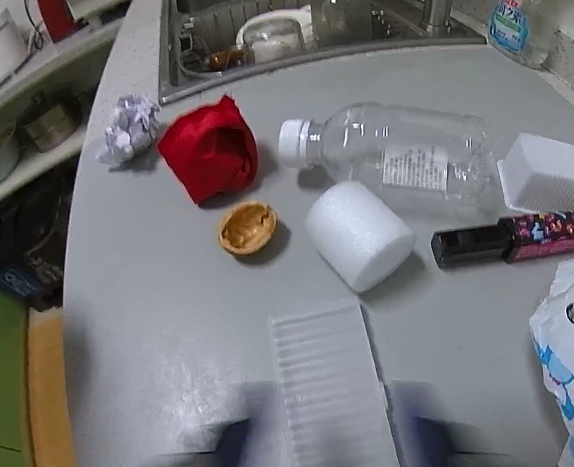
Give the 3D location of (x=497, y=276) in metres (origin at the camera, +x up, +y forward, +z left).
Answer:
(-0.021, 0.190, -0.124)

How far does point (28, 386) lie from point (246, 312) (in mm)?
1418

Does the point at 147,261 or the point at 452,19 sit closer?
the point at 147,261

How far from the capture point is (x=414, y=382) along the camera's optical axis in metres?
0.163

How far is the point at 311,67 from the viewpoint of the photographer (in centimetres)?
35.6

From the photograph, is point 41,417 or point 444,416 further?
point 41,417

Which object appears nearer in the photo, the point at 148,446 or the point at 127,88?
the point at 148,446

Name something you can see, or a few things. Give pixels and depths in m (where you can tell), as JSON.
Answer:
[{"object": "red cloth pouch", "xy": [213, 150], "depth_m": 0.228}, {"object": "clear bottle", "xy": [388, 158]}, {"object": "grey countertop", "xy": [185, 328], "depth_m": 0.200}, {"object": "dark patterned tube", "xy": [520, 237], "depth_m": 0.180}, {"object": "ribbed clear plastic tray", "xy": [338, 412]}, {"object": "white tub", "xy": [553, 171], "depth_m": 0.189}]

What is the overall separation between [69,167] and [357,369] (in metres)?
1.554

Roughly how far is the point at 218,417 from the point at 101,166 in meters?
0.256

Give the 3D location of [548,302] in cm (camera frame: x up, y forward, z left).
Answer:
(-2.6, 13.2, -11.7)

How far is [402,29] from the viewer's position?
422 millimetres

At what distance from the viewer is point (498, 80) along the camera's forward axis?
0.321m

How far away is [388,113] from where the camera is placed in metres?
0.205

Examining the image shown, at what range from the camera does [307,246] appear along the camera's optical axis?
0.723 ft

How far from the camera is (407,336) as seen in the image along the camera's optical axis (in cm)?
17.8

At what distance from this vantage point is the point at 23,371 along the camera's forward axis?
1092 mm

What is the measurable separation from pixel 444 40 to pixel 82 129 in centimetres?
127.6
